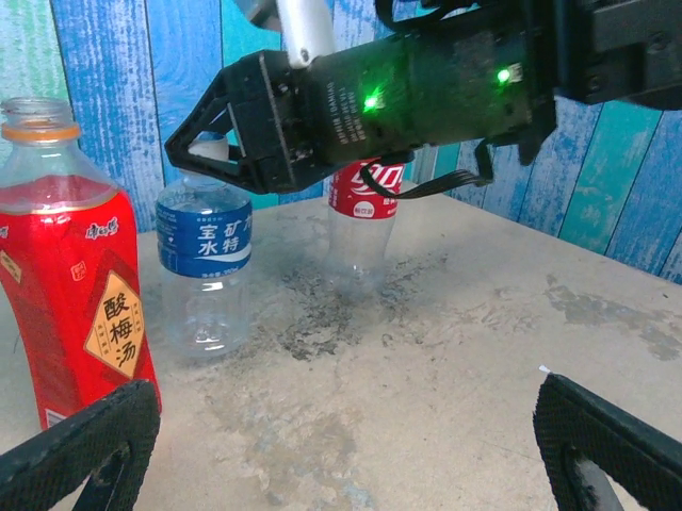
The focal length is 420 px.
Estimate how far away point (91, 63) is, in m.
0.468
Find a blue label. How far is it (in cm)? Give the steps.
Pixel: (203, 245)
Edge pixels: (158, 241), (250, 239)
Apparent span = √((250 − 158)² + (241 − 239)²) = 92 px
Actual span ≈ 6.6 cm
Depth = focal length × actual span ÷ apparent span = 420 × 6.6 ÷ 92 = 30.1 cm
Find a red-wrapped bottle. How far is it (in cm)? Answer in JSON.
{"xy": [69, 281], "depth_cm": 20.3}
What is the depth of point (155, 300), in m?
0.426
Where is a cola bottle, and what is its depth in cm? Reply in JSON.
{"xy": [360, 215], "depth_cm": 39.8}
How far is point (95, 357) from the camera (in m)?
0.230
